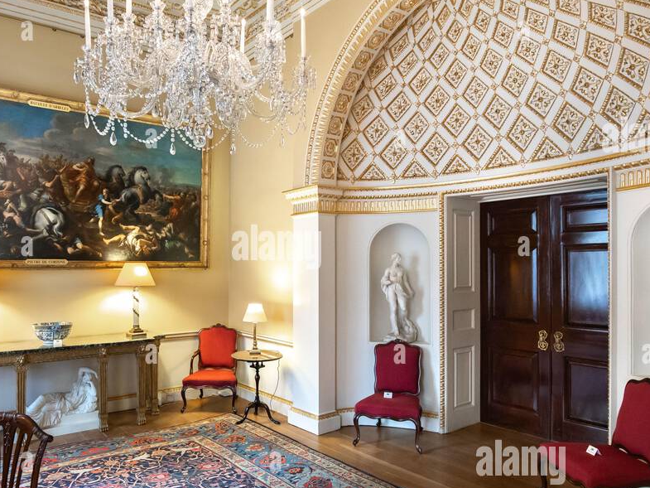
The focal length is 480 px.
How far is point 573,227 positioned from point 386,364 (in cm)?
261

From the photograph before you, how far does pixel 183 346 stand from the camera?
7079mm

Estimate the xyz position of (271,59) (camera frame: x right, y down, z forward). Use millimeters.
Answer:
(-438, -1416, 3826)

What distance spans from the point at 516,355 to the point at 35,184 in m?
6.37

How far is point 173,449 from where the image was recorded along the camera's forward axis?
4.98 meters

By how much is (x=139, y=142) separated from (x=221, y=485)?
4.59 metres

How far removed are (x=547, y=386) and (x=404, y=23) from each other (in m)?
4.56

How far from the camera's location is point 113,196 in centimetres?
641

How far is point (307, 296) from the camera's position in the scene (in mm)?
6065

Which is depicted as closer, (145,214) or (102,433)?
(102,433)

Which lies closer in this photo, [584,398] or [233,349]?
[584,398]

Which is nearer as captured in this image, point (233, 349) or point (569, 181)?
point (569, 181)

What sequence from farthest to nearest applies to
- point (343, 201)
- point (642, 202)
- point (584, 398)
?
1. point (343, 201)
2. point (584, 398)
3. point (642, 202)

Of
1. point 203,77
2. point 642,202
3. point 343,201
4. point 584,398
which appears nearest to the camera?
point 203,77

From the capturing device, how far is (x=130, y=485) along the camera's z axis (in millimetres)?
4057

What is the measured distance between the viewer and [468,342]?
625 cm

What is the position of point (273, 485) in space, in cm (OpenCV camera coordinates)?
(-48, 222, 418)

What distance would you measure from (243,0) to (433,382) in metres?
5.57

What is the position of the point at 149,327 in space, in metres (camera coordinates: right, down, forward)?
(-2.60, 1.24, 6.75)

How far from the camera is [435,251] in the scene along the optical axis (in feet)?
20.1

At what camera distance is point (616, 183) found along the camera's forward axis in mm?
4653

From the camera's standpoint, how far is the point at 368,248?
6.32 metres

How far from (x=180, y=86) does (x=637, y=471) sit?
4483mm
